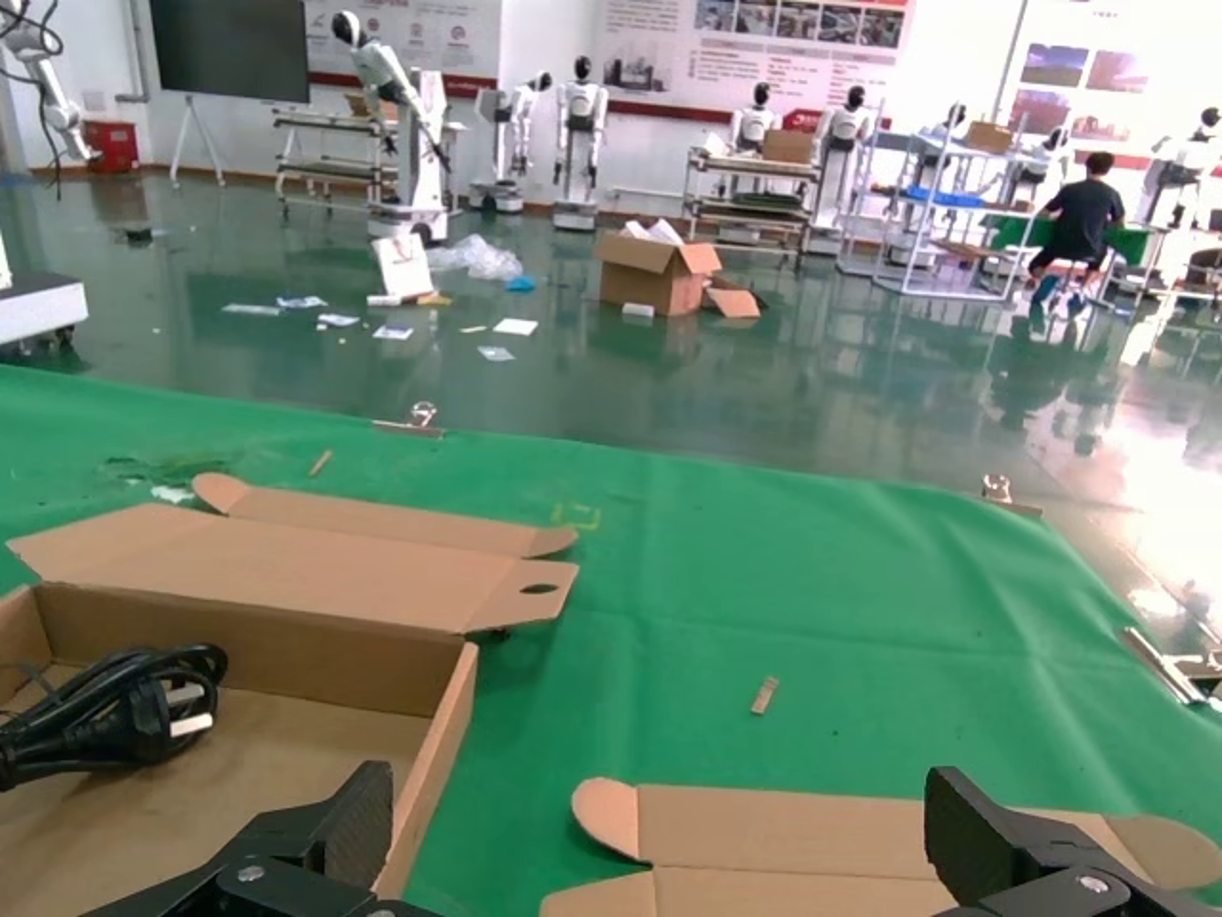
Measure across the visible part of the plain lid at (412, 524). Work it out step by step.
Physical span ≈ 28.9 cm
Edge pixels: (196, 491), (565, 548)
Span in the image = √((565 - 196)² + (548 - 491)²) = 373 px
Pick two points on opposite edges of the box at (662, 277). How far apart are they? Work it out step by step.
Physical span ≈ 55.6 cm
Edge pixels: (601, 271), (702, 281)
Span in the image = √((702 - 601)² + (281 - 271)²) = 101 px
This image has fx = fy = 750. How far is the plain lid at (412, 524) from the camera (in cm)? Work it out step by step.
Distance = focal length × physical span / span in the image = 750 × 28.9 / 373 = 58.1 cm
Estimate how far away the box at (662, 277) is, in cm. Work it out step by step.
Distance = focal length × physical span / span in the image = 750 × 55.6 / 101 = 412.9 cm
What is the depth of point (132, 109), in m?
5.631
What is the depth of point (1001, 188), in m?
4.860
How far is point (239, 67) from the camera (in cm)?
559.9
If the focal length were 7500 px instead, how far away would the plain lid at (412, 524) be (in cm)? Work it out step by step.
Distance = focal length × physical span / span in the image = 7500 × 28.9 / 373 = 581.1 cm
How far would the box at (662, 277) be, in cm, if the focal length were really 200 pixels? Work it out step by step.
Distance = focal length × physical span / span in the image = 200 × 55.6 / 101 = 110.1 cm
